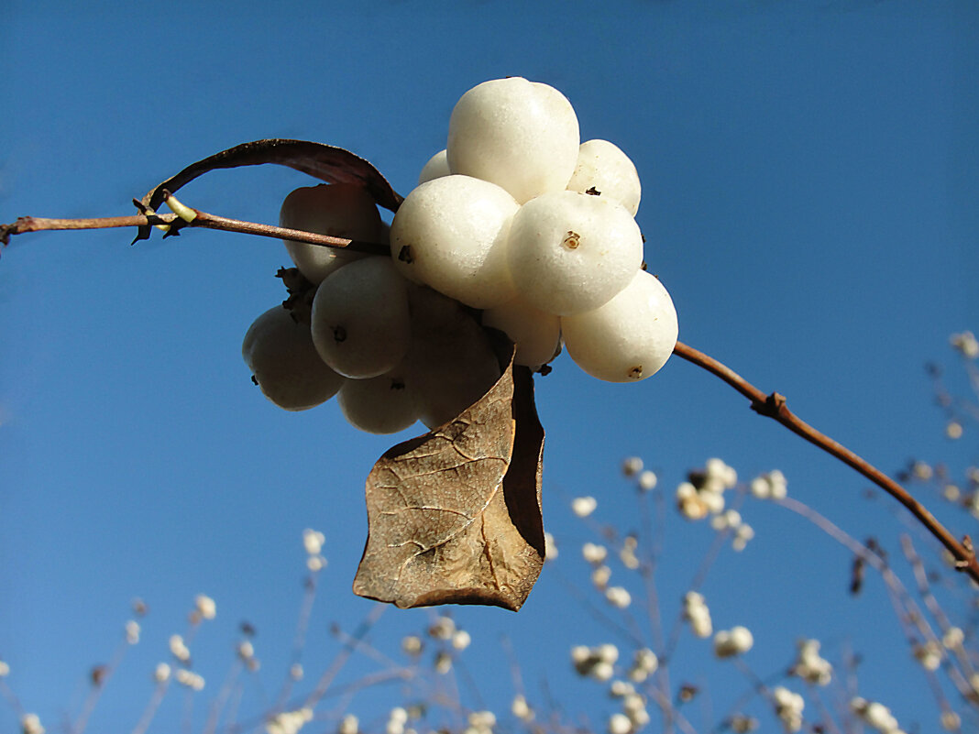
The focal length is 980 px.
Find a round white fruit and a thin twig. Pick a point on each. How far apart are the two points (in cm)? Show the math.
Round white fruit: pixel (446, 357), depth ≈ 8.7 cm
Thin twig: pixel (692, 356), depth ≈ 9.5 cm
Gap across the image ≈ 2.3 cm
Depth gap = 9.5 − 8.7 = 0.8 cm
Distance = √(gap across the image² + depth gap²) = √(2.3² + 0.8²) = 2.4 cm
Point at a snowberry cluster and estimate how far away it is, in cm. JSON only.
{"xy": [468, 271], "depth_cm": 8.1}
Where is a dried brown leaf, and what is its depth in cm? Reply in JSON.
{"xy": [459, 508], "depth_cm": 8.2}
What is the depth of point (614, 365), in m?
0.086
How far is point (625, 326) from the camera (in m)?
0.084
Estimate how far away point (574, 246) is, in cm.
7.8
